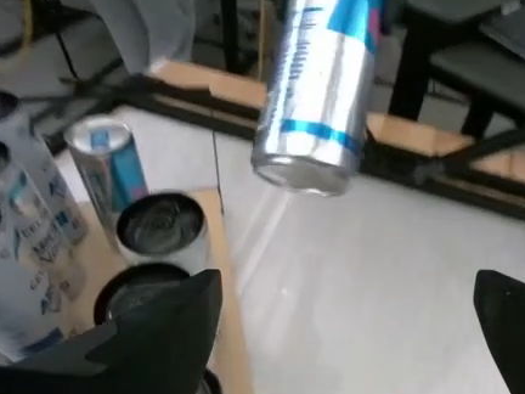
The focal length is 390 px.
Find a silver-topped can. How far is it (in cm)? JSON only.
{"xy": [310, 139], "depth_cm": 16.2}
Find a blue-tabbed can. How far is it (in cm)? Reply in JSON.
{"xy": [100, 138], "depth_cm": 32.8}
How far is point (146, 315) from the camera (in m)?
0.08
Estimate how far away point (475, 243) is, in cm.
52.6
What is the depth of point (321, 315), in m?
0.44
